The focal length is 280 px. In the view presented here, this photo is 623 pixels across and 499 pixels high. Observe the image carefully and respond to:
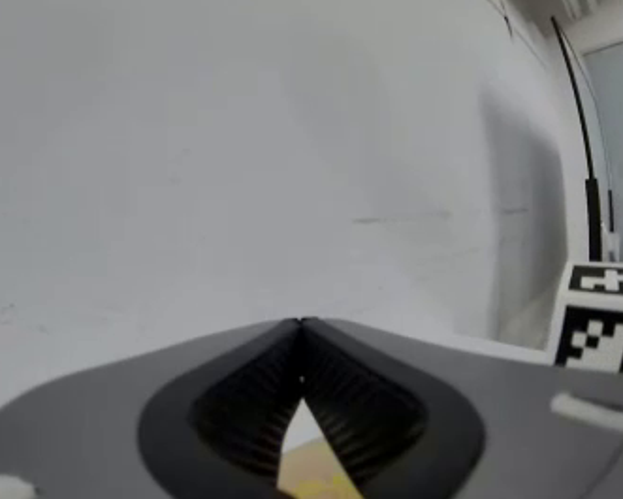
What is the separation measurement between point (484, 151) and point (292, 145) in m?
0.72

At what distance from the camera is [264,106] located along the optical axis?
0.39 m

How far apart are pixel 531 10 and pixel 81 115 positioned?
10.998 ft

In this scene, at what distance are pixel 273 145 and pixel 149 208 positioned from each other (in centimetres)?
20.0

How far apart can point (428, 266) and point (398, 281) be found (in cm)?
11.0

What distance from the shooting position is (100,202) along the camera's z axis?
28.5 cm

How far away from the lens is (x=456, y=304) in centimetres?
72.4

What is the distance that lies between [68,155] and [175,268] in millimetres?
193

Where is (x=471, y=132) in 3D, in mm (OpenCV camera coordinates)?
(491, -331, 750)

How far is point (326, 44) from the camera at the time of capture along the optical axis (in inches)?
17.40

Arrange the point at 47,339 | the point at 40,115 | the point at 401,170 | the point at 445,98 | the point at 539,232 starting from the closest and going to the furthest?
1. the point at 40,115
2. the point at 47,339
3. the point at 401,170
4. the point at 445,98
5. the point at 539,232

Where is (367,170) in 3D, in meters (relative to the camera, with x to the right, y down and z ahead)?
(0.108, -0.146, 0.514)

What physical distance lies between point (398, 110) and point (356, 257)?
0.33m

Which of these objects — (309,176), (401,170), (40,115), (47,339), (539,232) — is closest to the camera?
(40,115)

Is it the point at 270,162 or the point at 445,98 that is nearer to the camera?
the point at 270,162

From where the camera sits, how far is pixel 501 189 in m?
0.88

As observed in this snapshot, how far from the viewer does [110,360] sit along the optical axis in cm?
30.6

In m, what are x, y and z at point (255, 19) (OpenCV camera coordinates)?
(-0.090, -0.372, 0.360)

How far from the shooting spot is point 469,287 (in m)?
0.76

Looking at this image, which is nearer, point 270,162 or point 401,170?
point 270,162

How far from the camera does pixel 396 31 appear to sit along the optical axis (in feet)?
1.81

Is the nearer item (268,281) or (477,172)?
(268,281)

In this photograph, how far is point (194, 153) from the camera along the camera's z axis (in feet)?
1.12
